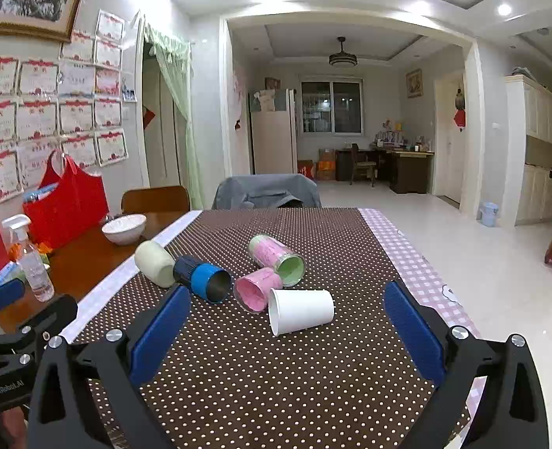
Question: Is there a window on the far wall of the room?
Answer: Yes, there is a window on the far wall.

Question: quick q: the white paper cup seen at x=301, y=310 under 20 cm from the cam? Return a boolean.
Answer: false

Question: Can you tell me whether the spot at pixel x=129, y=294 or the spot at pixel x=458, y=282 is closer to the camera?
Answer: the spot at pixel x=129, y=294

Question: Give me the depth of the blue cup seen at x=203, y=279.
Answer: ~39.6 cm

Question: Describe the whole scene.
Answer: Several cups lie on their sides on a table with a dark cloth covered in white dots, and the gripper's jaws reach in from both sides. To the left are a red container, a white bowl and a spray bottle, with rows of certificates on the wall. Behind the table, a wide archway opens onto a room with a desk, a fridge and a window.

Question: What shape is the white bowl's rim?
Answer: Round

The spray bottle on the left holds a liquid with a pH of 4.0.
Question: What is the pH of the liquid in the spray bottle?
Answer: The liquid in the spray bottle has a pH of 4.0.

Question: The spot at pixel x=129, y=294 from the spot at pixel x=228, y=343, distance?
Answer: ~26.2 cm

